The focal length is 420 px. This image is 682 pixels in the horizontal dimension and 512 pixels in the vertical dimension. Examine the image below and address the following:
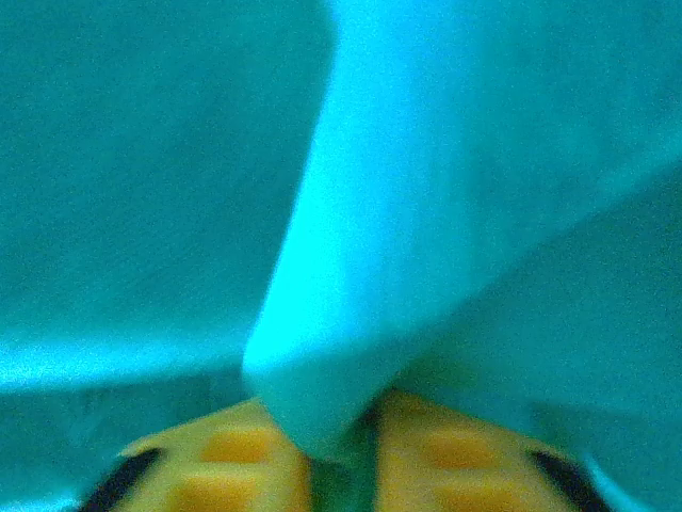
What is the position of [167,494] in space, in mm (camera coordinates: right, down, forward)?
(-22, 31, 54)

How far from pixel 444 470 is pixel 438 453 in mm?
12

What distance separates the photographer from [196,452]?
64 mm

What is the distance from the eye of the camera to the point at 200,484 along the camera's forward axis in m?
0.059

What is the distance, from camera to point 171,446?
65mm

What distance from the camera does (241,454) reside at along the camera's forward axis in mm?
73

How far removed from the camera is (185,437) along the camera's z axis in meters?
0.068

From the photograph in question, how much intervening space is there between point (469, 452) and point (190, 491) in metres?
0.044

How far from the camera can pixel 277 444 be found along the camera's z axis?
6.8 cm

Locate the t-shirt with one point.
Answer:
[426, 213]

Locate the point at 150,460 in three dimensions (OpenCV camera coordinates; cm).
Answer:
(-2.8, 3.0, 6.1)

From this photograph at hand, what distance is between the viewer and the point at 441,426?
2.83 inches

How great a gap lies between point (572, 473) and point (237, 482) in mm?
48

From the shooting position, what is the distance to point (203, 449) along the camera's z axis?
0.065 m
